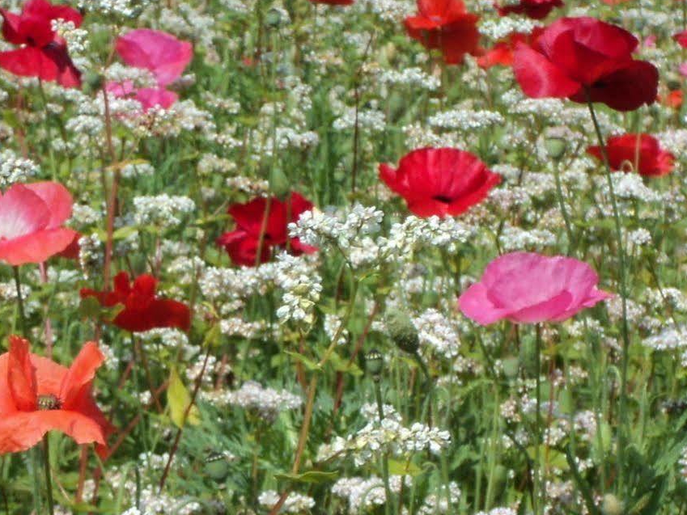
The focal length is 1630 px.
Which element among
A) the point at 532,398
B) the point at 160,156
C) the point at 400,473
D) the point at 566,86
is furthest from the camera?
the point at 160,156

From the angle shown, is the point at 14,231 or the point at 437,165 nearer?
the point at 14,231

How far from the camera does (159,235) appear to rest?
3870 mm

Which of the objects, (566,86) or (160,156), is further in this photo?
(160,156)

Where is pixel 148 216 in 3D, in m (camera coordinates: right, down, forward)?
(-0.39, -0.08, 3.24)

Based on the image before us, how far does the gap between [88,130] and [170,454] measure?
1.23 metres

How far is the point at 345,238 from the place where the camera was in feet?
7.22

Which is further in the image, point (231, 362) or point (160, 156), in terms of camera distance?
point (160, 156)

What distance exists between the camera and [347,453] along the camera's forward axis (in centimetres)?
220

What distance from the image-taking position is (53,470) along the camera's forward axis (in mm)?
2387

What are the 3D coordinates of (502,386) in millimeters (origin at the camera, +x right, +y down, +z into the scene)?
(314, 255, 3235)

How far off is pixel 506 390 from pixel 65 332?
91 centimetres

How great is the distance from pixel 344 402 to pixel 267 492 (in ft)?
1.38

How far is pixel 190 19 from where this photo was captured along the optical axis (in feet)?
17.8

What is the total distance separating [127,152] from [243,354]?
2.02ft

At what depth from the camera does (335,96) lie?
5.22m

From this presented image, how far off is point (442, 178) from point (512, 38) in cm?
176

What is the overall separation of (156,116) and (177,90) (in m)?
1.54

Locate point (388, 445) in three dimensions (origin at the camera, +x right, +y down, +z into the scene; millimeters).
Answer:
(54, 226, 1948)

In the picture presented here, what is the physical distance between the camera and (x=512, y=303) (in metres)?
2.46

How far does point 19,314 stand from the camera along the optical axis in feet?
7.78

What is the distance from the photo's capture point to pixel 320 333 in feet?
13.3

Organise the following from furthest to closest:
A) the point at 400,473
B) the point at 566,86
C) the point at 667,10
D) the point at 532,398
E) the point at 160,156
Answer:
the point at 667,10, the point at 160,156, the point at 532,398, the point at 566,86, the point at 400,473
